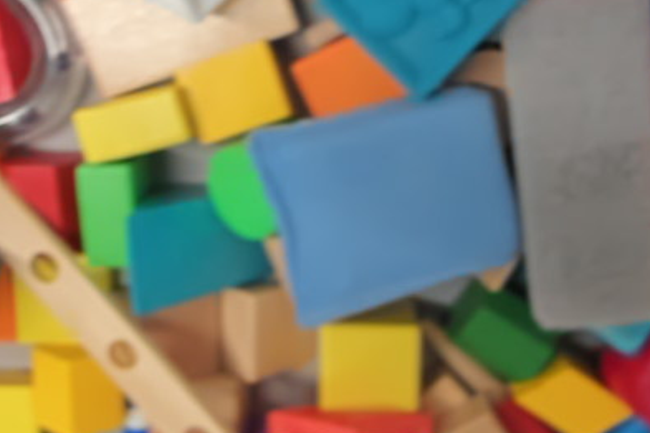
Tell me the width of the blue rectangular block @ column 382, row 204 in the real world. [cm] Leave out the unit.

8.6

